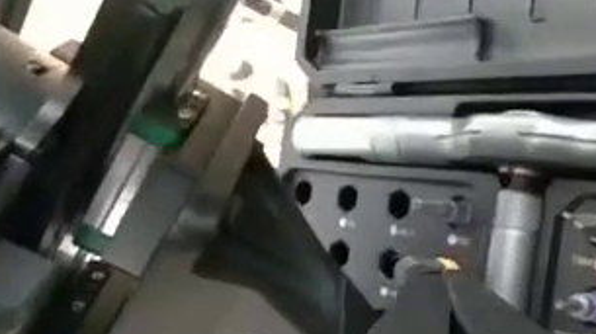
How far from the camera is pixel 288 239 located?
138mm

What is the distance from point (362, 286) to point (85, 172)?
82 mm

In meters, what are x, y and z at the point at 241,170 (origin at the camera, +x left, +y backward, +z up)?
(0.011, -0.135, -0.001)

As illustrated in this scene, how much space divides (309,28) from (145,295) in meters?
0.111

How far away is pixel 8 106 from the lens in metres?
0.108

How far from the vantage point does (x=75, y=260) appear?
0.398 feet

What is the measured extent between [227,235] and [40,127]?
0.039 meters

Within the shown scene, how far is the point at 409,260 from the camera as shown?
16.1cm

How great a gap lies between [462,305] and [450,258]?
69mm

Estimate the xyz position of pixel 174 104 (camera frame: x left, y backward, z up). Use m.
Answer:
(0.022, -0.124, 0.011)

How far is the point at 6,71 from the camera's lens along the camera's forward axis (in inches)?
4.36

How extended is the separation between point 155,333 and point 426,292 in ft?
0.188

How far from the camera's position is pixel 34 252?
117 millimetres

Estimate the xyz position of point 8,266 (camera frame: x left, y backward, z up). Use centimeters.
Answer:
(4.8, -11.4, -1.7)

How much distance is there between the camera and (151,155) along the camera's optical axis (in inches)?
4.76

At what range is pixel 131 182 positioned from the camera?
11.9 centimetres

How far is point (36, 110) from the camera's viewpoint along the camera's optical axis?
109 millimetres
